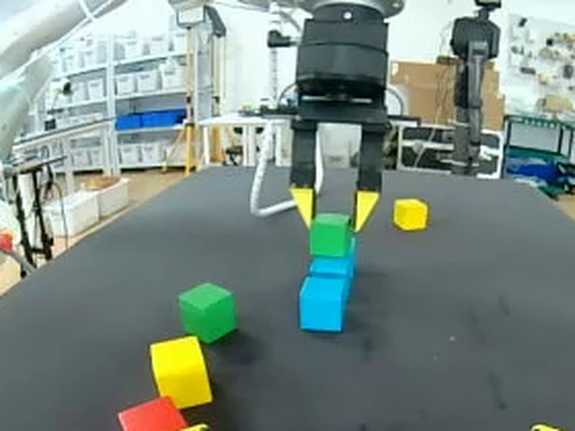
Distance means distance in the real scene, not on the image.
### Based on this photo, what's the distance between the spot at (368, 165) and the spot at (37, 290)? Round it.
roughly 35 centimeters

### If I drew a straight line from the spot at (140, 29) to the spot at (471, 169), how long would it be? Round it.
roughly 396 centimeters

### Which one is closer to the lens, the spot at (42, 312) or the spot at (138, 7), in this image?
the spot at (42, 312)

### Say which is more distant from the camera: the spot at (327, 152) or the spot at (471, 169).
the spot at (327, 152)

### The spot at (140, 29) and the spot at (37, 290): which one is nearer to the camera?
the spot at (37, 290)

